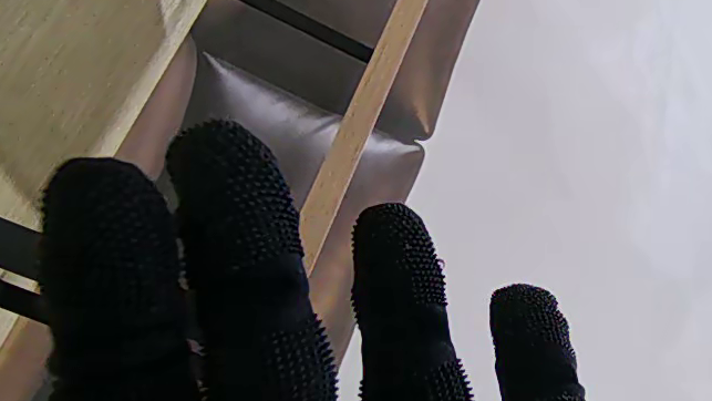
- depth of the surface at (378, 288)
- 11.0 centimetres
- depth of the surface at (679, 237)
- 51.0 centimetres
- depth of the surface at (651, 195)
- 51.9 centimetres
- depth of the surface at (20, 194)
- 37.1 centimetres
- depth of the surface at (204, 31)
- 53.6 centimetres
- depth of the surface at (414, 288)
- 10.9 centimetres
